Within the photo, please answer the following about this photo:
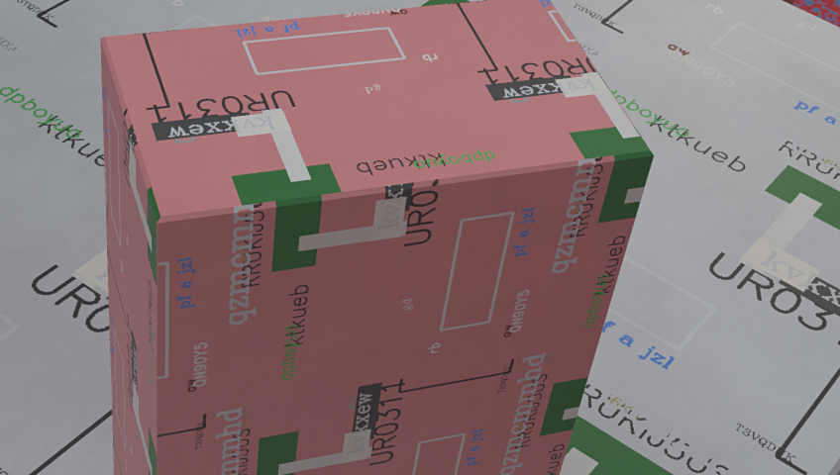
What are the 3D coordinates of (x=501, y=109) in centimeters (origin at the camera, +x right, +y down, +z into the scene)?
(1.7, -2.6, 30.2)

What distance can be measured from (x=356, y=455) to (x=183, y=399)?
50 mm

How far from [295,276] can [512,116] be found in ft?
0.180

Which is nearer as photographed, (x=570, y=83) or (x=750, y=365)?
(x=570, y=83)

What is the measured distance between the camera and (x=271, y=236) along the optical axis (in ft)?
0.914

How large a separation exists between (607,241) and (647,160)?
0.022m

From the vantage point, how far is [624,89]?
60.3 cm

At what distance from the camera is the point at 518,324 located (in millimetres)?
322

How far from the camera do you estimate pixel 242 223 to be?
27.4 cm

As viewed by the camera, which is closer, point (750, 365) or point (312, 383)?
point (312, 383)

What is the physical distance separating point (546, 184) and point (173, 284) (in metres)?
0.075

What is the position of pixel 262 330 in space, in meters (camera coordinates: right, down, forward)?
(-0.031, 0.018, 0.296)

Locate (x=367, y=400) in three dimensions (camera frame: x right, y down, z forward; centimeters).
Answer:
(-1.1, 3.5, 32.2)

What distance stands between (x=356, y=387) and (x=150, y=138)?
73 millimetres

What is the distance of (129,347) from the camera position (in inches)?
13.05

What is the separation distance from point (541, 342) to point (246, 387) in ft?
0.219

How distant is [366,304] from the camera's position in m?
0.301

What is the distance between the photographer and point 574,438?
46.5 centimetres

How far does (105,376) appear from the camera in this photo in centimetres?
46.1

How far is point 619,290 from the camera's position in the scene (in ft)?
1.696
